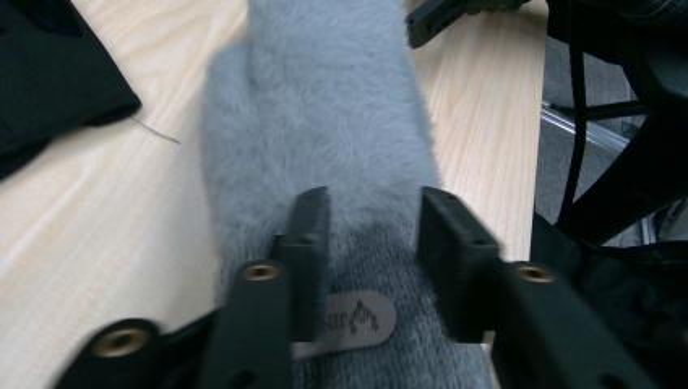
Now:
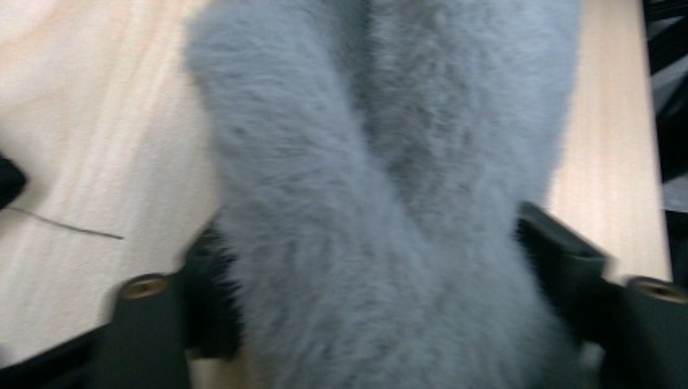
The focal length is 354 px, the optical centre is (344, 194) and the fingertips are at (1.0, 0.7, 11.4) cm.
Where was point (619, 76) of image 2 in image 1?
[516, 109]
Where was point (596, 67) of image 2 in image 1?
[499, 101]
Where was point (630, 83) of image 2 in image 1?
[523, 114]
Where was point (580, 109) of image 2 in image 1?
[483, 123]
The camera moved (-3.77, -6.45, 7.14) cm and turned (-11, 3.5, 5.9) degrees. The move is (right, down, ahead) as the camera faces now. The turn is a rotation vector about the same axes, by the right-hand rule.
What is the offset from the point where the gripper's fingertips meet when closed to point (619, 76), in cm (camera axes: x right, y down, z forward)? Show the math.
Same point in image 1: (516, 109)
Lens distortion: small
With the camera's turn undone = (516, 109) rotated by (11, -3.5, -5.9) degrees = (488, 19)
Parallax in x = 488 - 619 = -131 px
Pixels from centre = 488 - 344 = 144 px
Depth = (focal length × move right - pixels from centre × move ahead) / parallax = (354 × (-3.77) - 144 × 7.14) / (-131) = (-1334.58 - 1028.16) / (-131) = -2362.74 / (-131) = 18.0 cm
Right of the camera ≈ 14.2 cm
Down from the camera ≈ -6.1 cm
Offset = (right, down, depth) - fingertips = (14.2, -6.1, 18.0) - (1.0, 0.7, 11.4) = (13.2, -6.8, 6.6) cm
Between the fingers? no
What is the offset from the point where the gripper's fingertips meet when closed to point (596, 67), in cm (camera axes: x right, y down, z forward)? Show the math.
Same point in image 1: (499, 101)
Lens distortion: small
With the camera's turn undone = (499, 101) rotated by (11, -3.5, -5.9) degrees = (470, 11)
Parallax in x = 470 - 596 = -126 px
Pixels from centre = 470 - 344 = 126 px
Depth = (focal length × move right - pixels from centre × move ahead) / parallax = (354 × (-3.77) - 126 × 7.14) / (-126) = (-1334.58 - 899.64) / (-126) = -2234.22 / (-126) = 17.7 cm
Right of the camera ≈ 12.8 cm
Down from the camera ≈ -6.5 cm
Offset = (right, down, depth) - fingertips = (12.8, -6.5, 17.7) - (1.0, 0.7, 11.4) = (11.8, -7.2, 6.3) cm
Between the fingers? no
